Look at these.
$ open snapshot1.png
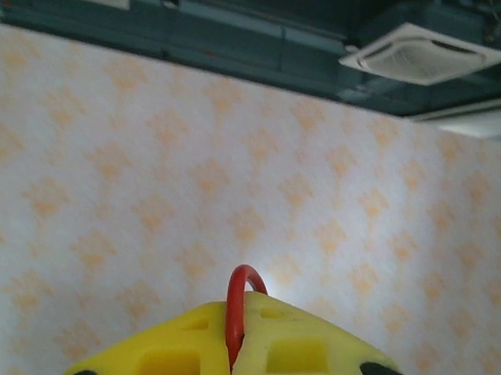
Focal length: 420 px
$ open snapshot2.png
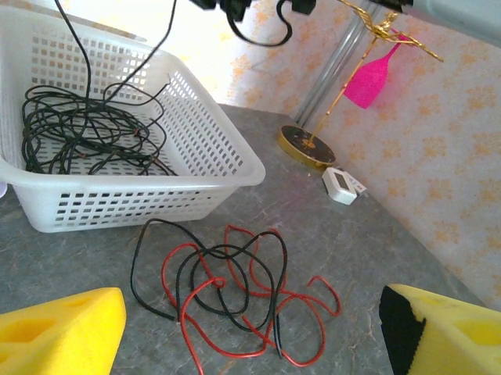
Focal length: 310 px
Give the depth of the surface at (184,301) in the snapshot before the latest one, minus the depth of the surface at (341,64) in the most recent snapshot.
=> -212 mm
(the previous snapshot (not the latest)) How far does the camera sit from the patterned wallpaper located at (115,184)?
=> 568 mm
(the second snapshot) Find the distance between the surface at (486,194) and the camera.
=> 607 mm
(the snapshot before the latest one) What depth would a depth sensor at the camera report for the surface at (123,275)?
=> 576 mm
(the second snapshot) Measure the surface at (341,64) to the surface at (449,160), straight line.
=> 365 mm
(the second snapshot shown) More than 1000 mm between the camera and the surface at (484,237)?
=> no
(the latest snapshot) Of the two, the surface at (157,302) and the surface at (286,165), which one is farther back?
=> the surface at (286,165)
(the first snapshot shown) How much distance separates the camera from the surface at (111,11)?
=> 3007 mm
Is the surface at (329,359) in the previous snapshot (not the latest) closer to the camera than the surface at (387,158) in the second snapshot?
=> yes
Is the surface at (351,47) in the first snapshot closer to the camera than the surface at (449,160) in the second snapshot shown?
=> no
